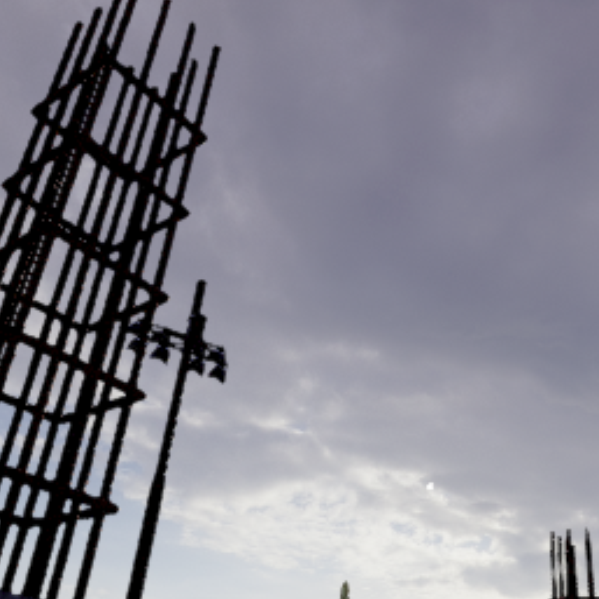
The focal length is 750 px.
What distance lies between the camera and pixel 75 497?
229 centimetres

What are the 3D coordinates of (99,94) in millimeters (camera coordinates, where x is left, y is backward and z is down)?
(740, -2864, -760)

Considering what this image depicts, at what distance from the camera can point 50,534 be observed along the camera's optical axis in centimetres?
222

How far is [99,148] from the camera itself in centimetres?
275

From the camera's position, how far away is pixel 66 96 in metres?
3.13

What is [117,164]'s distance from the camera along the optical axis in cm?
280

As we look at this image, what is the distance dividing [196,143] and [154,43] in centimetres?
43

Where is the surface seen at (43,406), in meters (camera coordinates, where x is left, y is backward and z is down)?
(0.78, -2.32, 0.33)

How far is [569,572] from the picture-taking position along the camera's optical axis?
227 inches

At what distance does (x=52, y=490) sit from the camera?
2.24m

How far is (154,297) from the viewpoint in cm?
280

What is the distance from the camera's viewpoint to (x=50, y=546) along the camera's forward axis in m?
2.21

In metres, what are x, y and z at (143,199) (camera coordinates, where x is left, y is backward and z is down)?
(0.59, -2.89, -0.38)
